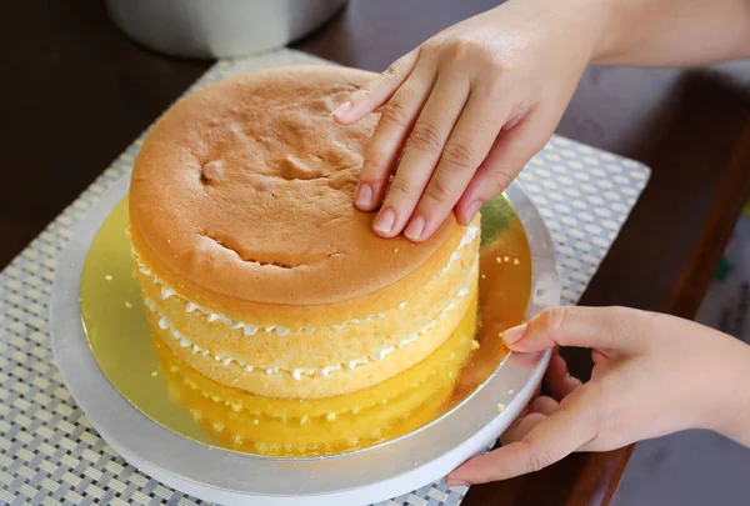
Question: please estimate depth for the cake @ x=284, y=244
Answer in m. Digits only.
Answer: 0.608

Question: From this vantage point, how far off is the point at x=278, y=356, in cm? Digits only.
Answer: 61.4

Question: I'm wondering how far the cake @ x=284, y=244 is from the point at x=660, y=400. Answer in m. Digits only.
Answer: 0.204

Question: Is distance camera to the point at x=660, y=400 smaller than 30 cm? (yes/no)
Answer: no

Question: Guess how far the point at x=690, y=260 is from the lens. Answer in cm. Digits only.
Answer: 73.0

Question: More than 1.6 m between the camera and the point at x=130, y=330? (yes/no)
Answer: no

